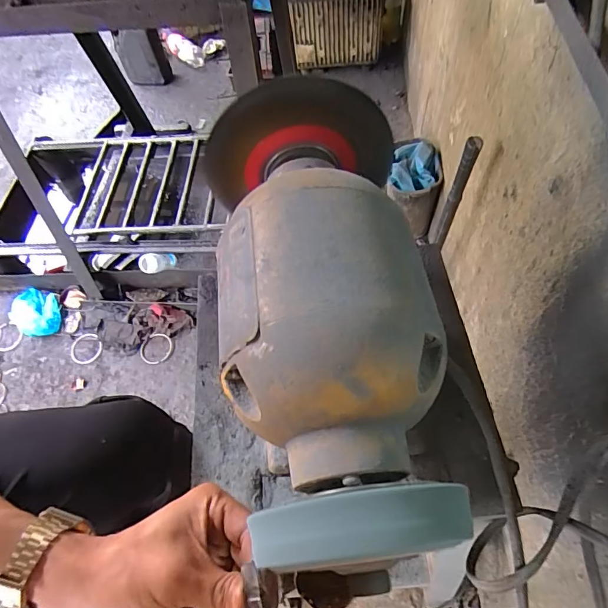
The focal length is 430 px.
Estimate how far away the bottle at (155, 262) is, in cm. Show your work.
Opposite edges: (137, 262), (177, 262)
Actual size ≈ 12.2 cm
Size in pixels = 177 - 137 = 40 px
Depth = focal length * actual size / size in pixels = 430 * 12.2 / 40 = 131.2 cm
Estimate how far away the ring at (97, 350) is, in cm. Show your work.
Opposite edges: (69, 349), (102, 349)
Actual size ≈ 10.5 cm
Size in pixels = 102 - 69 = 33 px
Depth = focal length * actual size / size in pixels = 430 * 10.5 / 33 = 136.8 cm
